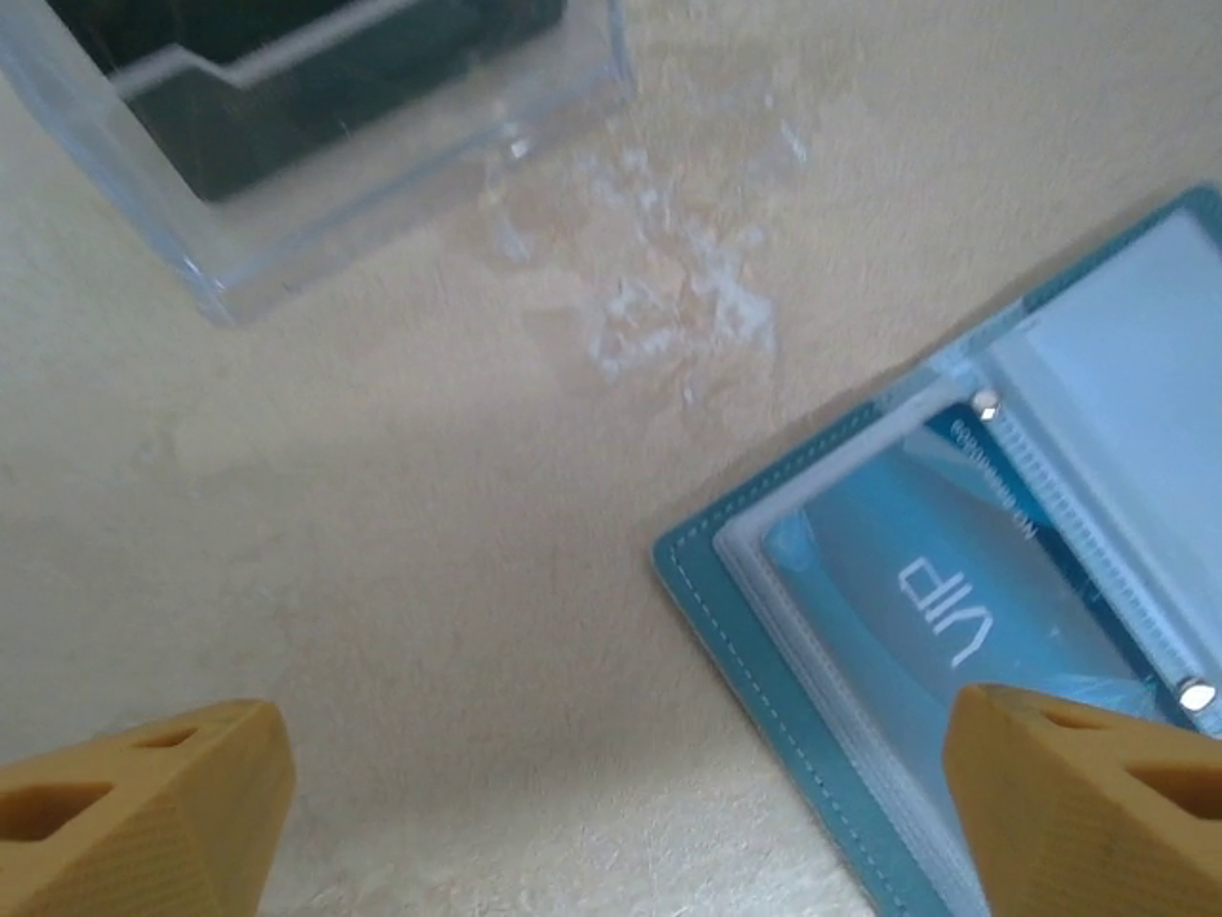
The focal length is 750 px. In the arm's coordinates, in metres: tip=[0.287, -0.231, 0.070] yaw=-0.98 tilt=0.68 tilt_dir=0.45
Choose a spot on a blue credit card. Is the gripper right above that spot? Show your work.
Blue credit card: at (936, 581)
Where the gripper would land: (578, 686)
Error right in the image ~ 0.069 m
Error up in the image ~ 0.021 m
Image right, in the arm's axes = (cos(yaw), sin(yaw)) = (cos(-0.98), sin(-0.98)) = (0.557, -0.830)
Image up, in the arm's axes = (-sin(yaw), cos(yaw)) = (0.830, 0.557)
Move = error right * image right + error up * image up = 0.069 * (0.557, -0.830) + 0.021 * (0.830, 0.557) = (0.056, -0.046) m
Target = tip + move = (0.287, -0.231) + (0.056, -0.046) = (0.343, -0.277) m
Distance to move = sqrt(0.056**2 + (-0.046)**2) = 0.072 m
Lined up (within 0.02 m)? 0.072 >= 0.02, so no
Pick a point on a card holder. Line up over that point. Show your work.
Card holder: at (1007, 520)
Where the gripper would land: (578, 686)
Error right in the image ~ 0.086 m
Error up in the image ~ 0.033 m
Image right, in the arm's axes = (cos(yaw), sin(yaw)) = (cos(-0.98), sin(-0.98)) = (0.557, -0.830)
Image up, in the arm's axes = (-sin(yaw), cos(yaw)) = (0.830, 0.557)
Move = error right * image right + error up * image up = 0.086 * (0.557, -0.830) + 0.033 * (0.830, 0.557) = (0.075, -0.053) m
Target = tip + move = (0.287, -0.231) + (0.075, -0.053) = (0.362, -0.284) m
Distance to move = sqrt(0.075**2 + (-0.053)**2) = 0.092 m
Lined up to begin with (within 0.02 m)? 0.092 >= 0.02, so no
